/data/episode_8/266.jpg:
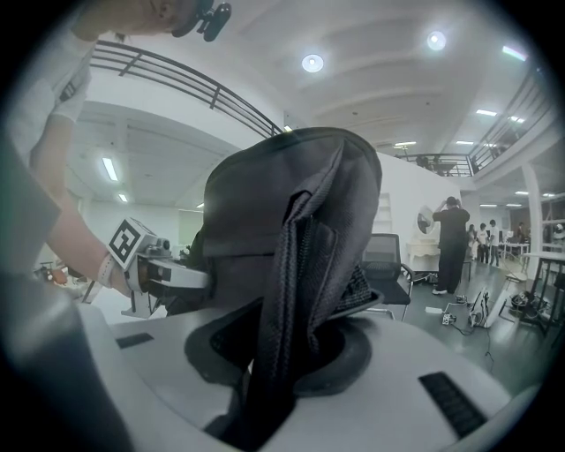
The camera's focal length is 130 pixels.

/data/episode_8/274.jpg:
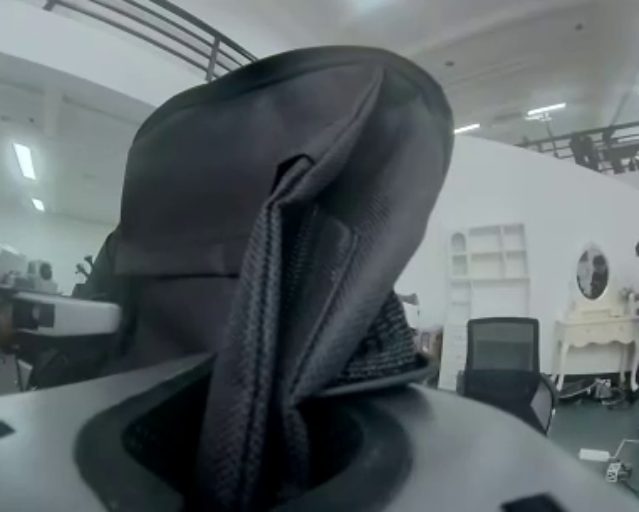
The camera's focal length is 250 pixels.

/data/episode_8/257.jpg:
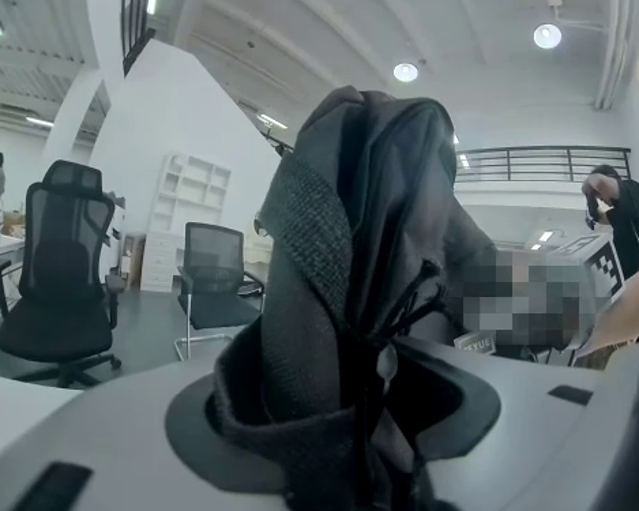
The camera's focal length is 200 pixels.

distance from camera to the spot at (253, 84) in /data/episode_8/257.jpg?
The range from the camera to the spot at (253, 84) in /data/episode_8/257.jpg is 505 cm.

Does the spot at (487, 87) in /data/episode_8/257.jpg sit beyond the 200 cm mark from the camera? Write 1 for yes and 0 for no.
1

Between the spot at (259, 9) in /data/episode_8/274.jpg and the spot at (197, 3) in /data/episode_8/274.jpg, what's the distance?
The spot at (259, 9) in /data/episode_8/274.jpg and the spot at (197, 3) in /data/episode_8/274.jpg are 98 cm apart.

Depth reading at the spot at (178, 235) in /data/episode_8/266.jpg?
The camera is separated from the spot at (178, 235) in /data/episode_8/266.jpg by 474 cm.

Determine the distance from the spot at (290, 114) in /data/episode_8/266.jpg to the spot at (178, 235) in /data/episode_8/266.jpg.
The 3D distance between the spot at (290, 114) in /data/episode_8/266.jpg and the spot at (178, 235) in /data/episode_8/266.jpg comes to 620 cm.

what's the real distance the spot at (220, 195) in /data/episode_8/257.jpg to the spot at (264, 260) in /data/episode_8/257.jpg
The real-world distance between the spot at (220, 195) in /data/episode_8/257.jpg and the spot at (264, 260) in /data/episode_8/257.jpg is approximately 125 cm.

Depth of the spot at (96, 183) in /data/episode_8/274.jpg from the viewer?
The camera is separated from the spot at (96, 183) in /data/episode_8/274.jpg by 257 cm.

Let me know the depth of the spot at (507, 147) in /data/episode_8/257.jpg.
The spot at (507, 147) in /data/episode_8/257.jpg is at a depth of 284 cm.

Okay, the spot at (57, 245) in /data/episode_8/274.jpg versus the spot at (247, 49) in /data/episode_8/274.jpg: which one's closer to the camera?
Weighing the spot at (57, 245) in /data/episode_8/274.jpg against the spot at (247, 49) in /data/episode_8/274.jpg for camera distance, the nearer is the spot at (247, 49) in /data/episode_8/274.jpg.

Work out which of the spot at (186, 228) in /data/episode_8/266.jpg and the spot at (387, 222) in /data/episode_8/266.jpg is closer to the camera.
Between the spot at (186, 228) in /data/episode_8/266.jpg and the spot at (387, 222) in /data/episode_8/266.jpg, the lens is nearest to the spot at (387, 222) in /data/episode_8/266.jpg.

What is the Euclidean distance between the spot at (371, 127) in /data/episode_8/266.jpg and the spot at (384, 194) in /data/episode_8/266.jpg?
From the spot at (371, 127) in /data/episode_8/266.jpg to the spot at (384, 194) in /data/episode_8/266.jpg it is 454 cm.

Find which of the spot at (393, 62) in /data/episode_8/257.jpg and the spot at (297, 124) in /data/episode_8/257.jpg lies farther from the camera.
Of the two, the spot at (393, 62) in /data/episode_8/257.jpg and the spot at (297, 124) in /data/episode_8/257.jpg, the farther is the spot at (297, 124) in /data/episode_8/257.jpg.

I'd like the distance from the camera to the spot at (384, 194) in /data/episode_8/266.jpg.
Measured from the camera, the spot at (384, 194) in /data/episode_8/266.jpg is 248 cm away.

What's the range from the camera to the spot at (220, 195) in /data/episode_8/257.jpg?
The distance between the lens and the spot at (220, 195) in /data/episode_8/257.jpg is 288 cm.

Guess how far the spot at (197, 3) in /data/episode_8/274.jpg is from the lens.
In camera coordinates, the spot at (197, 3) in /data/episode_8/274.jpg has a depth of 174 cm.

